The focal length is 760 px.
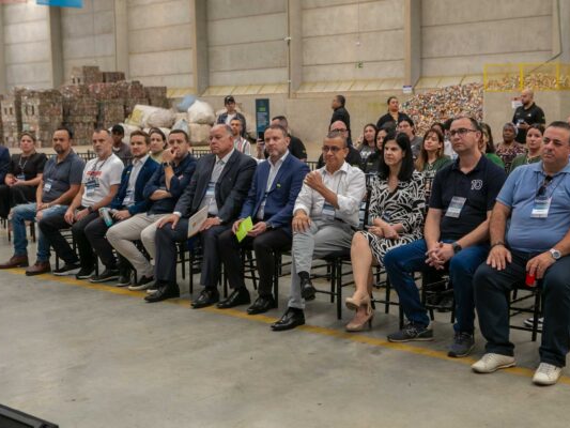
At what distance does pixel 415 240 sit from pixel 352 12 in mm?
15834

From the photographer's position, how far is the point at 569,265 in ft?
13.9

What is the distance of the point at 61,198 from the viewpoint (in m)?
7.65

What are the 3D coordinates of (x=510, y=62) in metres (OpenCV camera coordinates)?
(5.07, -3.40, 17.06)

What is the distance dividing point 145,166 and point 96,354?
2.49m

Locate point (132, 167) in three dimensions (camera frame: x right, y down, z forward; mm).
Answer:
(-1441, -438, 7207)

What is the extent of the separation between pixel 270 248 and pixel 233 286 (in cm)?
53

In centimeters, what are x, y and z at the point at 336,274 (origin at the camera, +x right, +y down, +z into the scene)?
(40, 47, 588)

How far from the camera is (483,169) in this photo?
16.2 feet

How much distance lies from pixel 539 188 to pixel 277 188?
221 cm

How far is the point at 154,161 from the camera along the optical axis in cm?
713

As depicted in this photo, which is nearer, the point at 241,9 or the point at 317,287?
the point at 317,287

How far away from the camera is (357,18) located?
19.9m

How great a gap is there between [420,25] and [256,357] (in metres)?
15.3

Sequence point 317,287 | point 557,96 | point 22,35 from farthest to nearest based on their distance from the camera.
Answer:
point 22,35
point 557,96
point 317,287

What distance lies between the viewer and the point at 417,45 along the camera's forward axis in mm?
18708

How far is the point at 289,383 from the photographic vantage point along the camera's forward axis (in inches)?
170

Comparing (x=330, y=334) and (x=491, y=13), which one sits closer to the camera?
(x=330, y=334)

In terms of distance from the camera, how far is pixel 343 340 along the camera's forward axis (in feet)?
16.8

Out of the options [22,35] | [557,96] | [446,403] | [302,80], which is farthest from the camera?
[22,35]

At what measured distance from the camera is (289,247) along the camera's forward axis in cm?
596

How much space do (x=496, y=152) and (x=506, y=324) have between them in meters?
4.47

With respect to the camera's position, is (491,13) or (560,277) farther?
(491,13)
